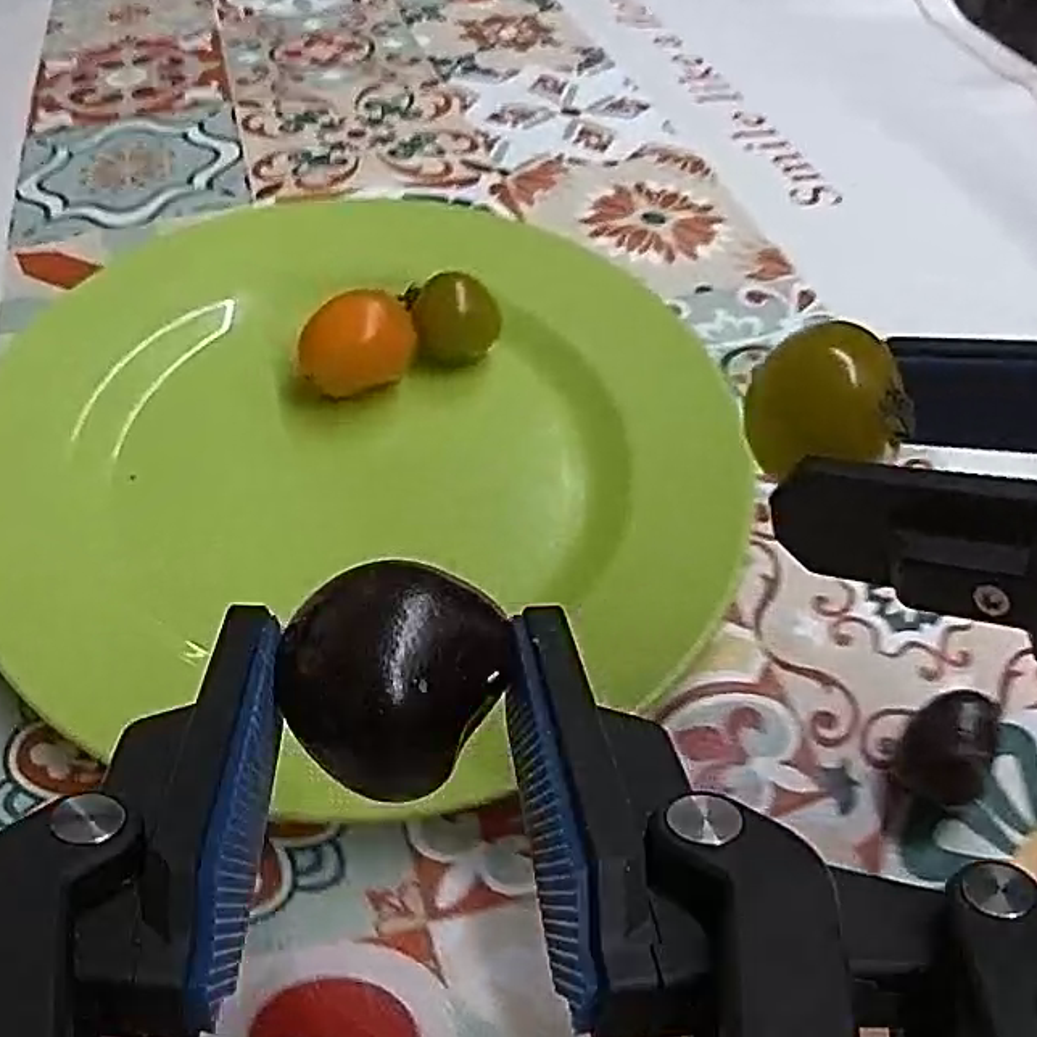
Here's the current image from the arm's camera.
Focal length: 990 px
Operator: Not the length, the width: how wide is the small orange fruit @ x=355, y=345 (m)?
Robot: 0.036 m
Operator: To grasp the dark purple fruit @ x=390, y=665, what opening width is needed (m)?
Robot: 0.025 m
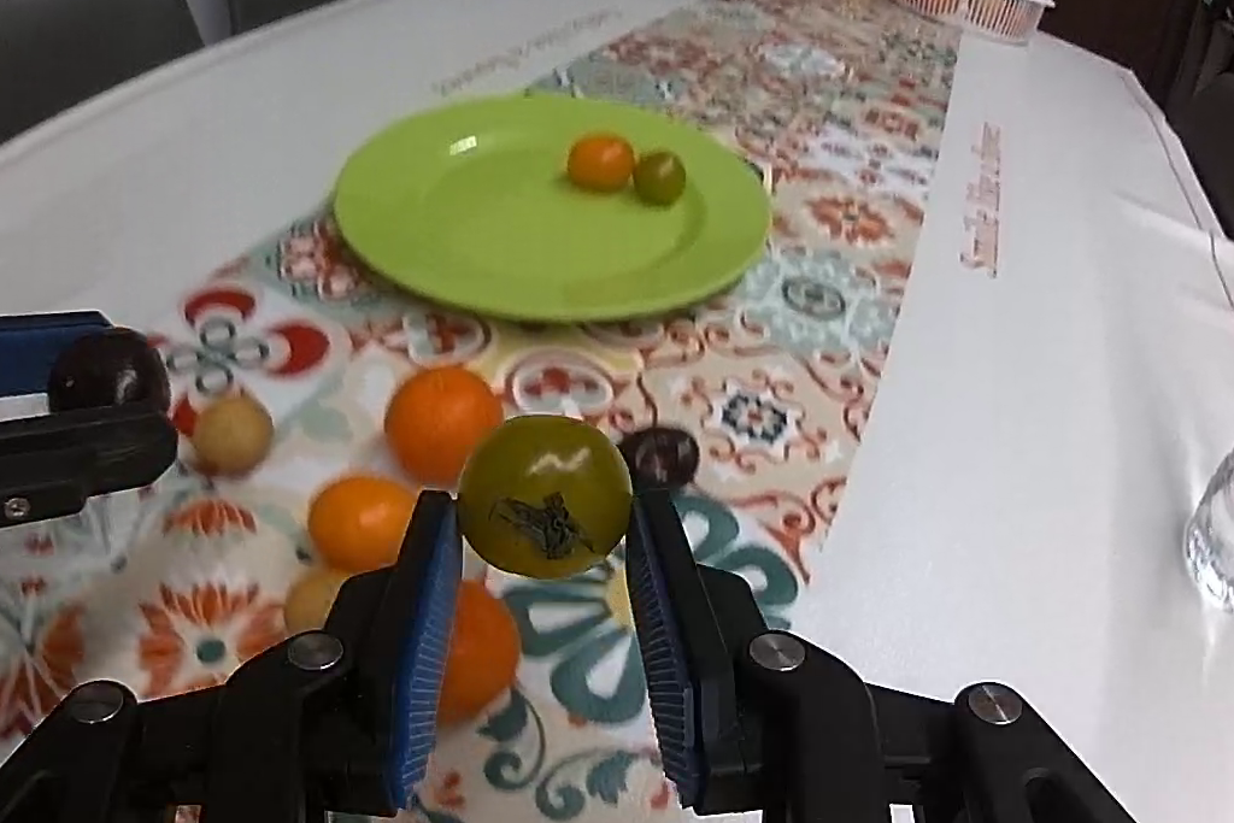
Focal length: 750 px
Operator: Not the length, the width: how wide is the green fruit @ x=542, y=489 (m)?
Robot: 0.027 m
